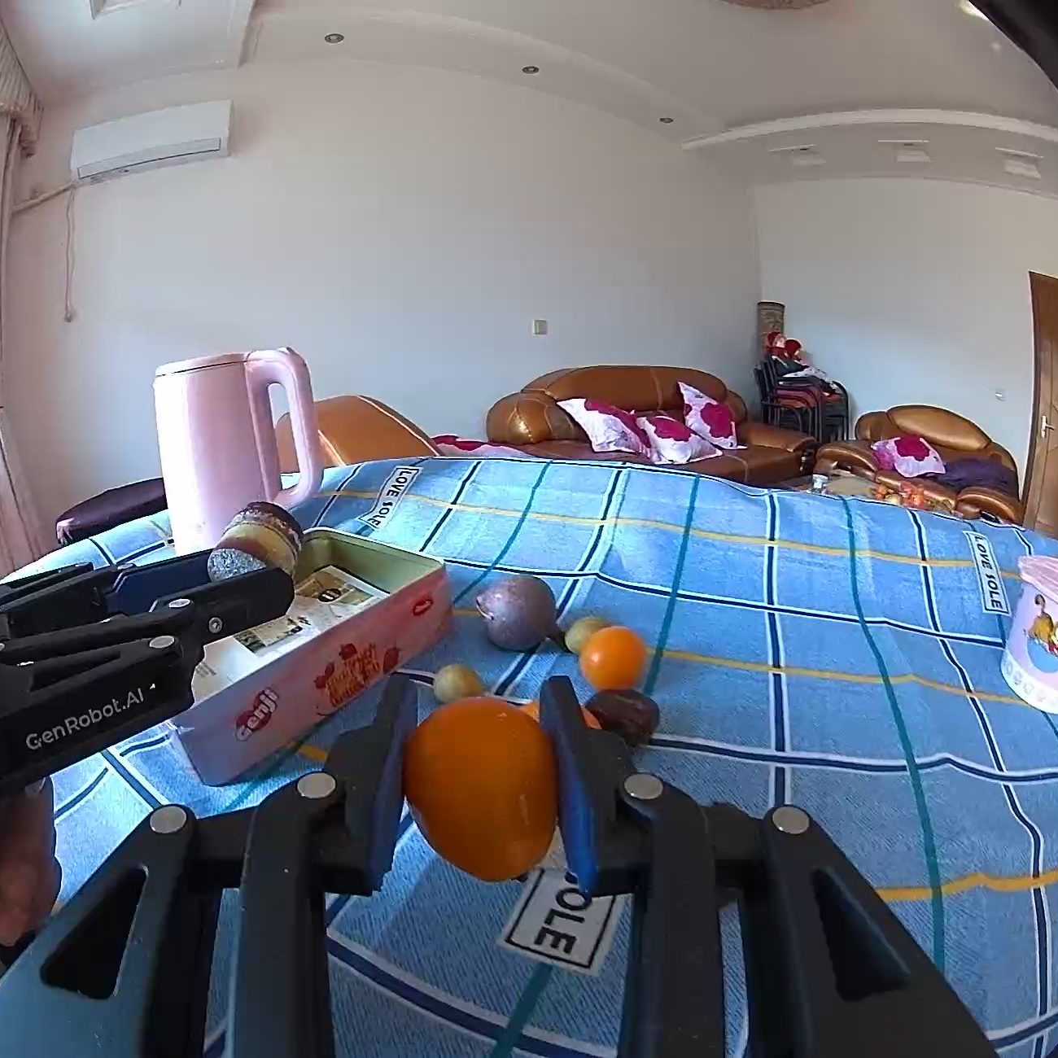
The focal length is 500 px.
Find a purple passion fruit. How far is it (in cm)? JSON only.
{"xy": [518, 613], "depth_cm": 29.2}
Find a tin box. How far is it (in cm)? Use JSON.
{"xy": [322, 676], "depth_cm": 25.1}
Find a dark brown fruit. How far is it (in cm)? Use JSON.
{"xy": [625, 714], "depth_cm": 21.8}
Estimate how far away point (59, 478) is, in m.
1.718
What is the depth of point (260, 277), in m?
1.924
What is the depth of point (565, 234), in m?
2.555
